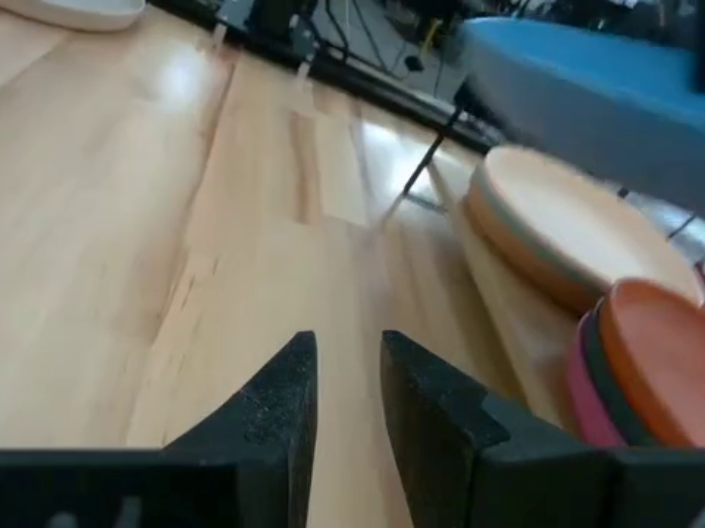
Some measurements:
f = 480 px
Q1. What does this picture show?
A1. It shows a close, tilted view across a light wooden tabletop, with dark gripper fingers in front and colourful dishes on the right.

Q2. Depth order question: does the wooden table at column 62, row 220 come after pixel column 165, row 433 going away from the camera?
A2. yes

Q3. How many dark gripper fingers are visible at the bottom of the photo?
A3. There are two gripper fingers.

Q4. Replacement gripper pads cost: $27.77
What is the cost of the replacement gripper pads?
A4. $27.77

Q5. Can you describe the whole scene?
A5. A pale wooden surface fills most of the view, with two dark gripper fingers at the bottom. Stacked round dishes sit on the right beneath a large blue object, and a whitish dish is partly visible at the top left. Cables and dark equipment can be seen in the background beyond the table's edge.

